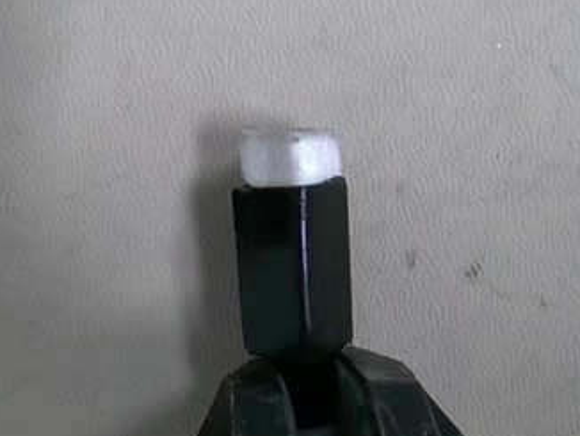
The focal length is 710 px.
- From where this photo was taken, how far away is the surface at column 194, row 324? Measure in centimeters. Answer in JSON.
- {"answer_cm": 10.0}
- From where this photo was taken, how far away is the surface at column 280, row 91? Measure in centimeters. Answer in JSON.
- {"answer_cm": 9.9}
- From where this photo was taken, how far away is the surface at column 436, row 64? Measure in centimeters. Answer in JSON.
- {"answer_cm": 10.0}
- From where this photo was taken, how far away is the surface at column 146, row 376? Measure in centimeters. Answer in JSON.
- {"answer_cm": 10.1}
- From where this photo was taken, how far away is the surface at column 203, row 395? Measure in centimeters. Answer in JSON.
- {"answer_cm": 10.1}
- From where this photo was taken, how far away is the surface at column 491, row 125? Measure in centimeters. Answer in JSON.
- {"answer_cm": 10.1}
